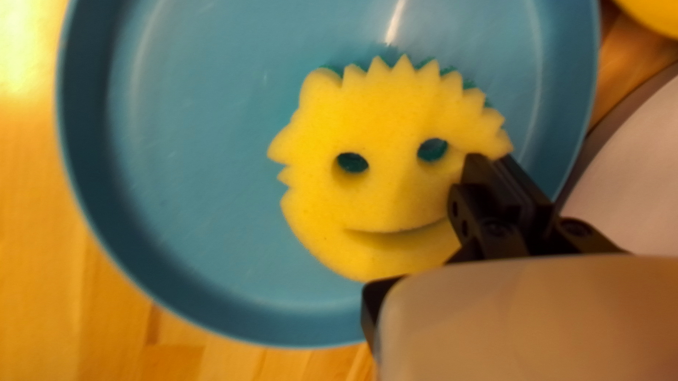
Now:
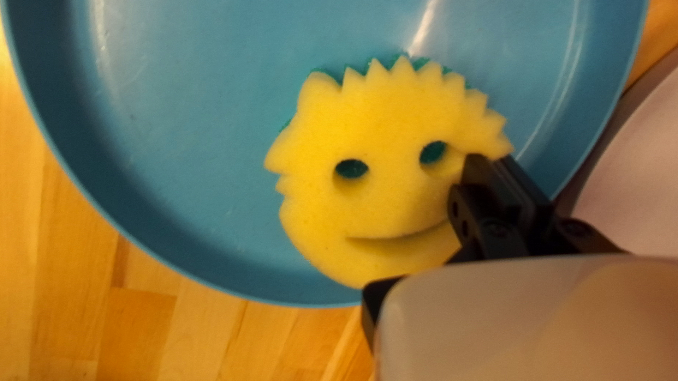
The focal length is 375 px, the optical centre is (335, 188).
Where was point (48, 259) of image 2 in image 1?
[89, 328]
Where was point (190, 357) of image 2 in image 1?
out of view
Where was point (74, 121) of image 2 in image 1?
[115, 216]
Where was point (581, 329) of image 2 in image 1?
on the gripper
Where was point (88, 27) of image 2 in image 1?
[123, 137]
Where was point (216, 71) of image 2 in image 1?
[232, 160]
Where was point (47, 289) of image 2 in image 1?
[89, 352]
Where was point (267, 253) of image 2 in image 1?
[283, 303]
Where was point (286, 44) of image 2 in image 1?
hidden
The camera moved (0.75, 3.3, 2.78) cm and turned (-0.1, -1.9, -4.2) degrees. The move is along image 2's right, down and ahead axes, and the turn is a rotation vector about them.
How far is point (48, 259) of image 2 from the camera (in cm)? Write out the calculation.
In image 1: (89, 328)
Lens distortion: small
Corrected for the turn = (89, 328) rotated by (0.1, 1.9, 4.2) degrees = (97, 307)
Shift in x = 97 - 48 = 49 px
Pixels from centre = 97 - 335 = -238 px
Depth = (focal length * move right - pixels from centre * move ahead) / shift = (375 * 0.75 - (-238) * 2.78) / 49 = (281.25 - (-661.64)) / 49 = 942.89 / 49 = 19.2 cm
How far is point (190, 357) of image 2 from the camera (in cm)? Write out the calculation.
In image 1: out of view, so can't triangulate
Depth ≈ 23.6 cm
